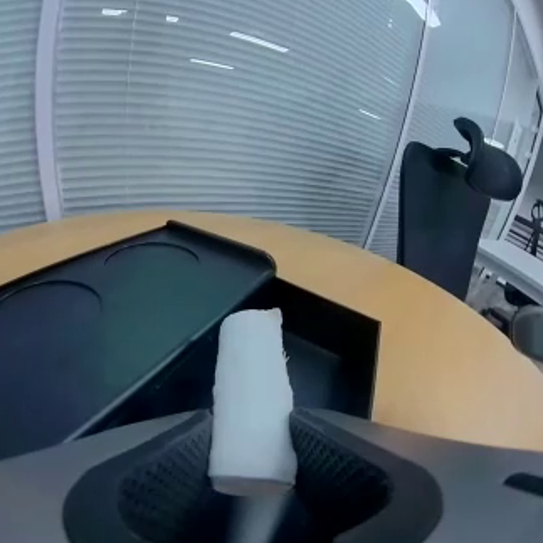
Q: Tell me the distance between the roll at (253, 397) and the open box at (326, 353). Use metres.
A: Looks like 0.156 metres.
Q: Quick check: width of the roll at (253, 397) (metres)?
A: Around 0.033 metres across.
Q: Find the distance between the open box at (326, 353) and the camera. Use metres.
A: The open box at (326, 353) sits about 0.235 metres away.
